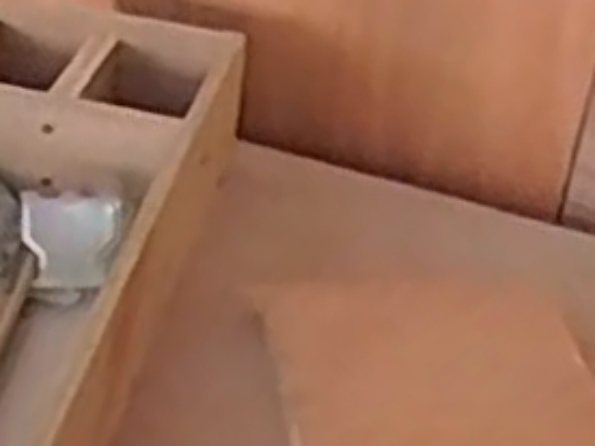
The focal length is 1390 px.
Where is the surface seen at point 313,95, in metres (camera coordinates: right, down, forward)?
(0.010, -0.084, 0.931)

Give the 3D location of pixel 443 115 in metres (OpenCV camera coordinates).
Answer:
(0.093, -0.069, 0.922)

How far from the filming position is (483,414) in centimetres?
71.5

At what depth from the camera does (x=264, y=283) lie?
2.631 ft

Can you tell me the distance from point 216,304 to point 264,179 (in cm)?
15.4

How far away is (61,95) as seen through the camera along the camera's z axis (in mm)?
811

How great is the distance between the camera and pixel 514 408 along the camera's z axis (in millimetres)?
721

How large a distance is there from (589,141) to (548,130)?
0.026 meters

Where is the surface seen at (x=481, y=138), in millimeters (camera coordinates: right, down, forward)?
(117, -54, 923)

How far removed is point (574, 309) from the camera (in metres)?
0.812

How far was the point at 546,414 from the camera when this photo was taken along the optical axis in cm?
72.1

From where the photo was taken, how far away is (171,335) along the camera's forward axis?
0.742 m

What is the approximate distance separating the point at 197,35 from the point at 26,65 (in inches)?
4.51

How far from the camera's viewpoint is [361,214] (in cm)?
88.8

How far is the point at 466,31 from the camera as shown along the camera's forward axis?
2.951ft
